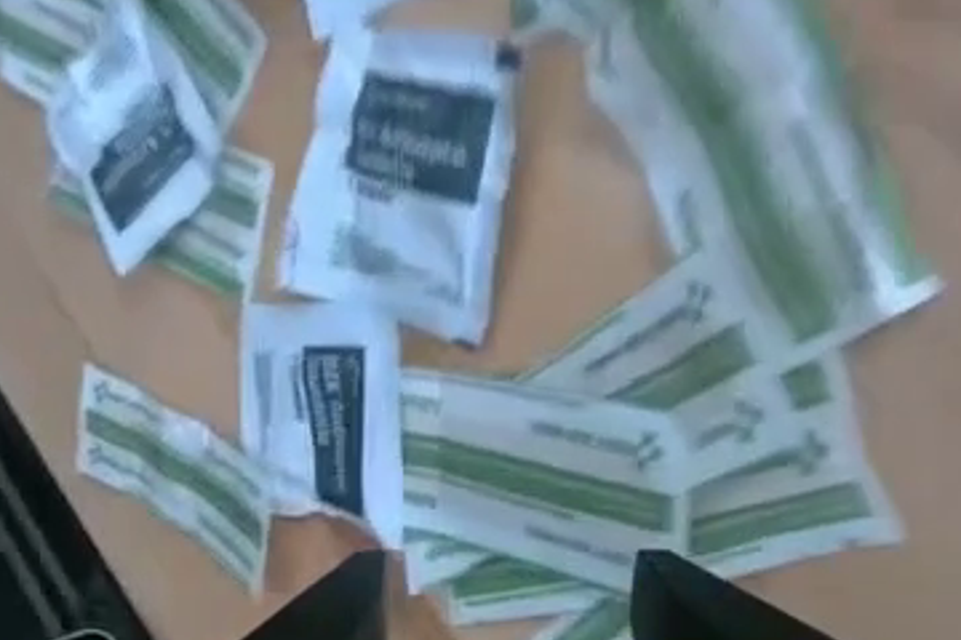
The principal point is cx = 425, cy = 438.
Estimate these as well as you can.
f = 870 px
> Work out the vector from the gripper's fingertips to the wipe packet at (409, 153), giving x, y, z in inches along the camera axes x right, y down, z forward.
(-0.6, -2.9, 2.5)
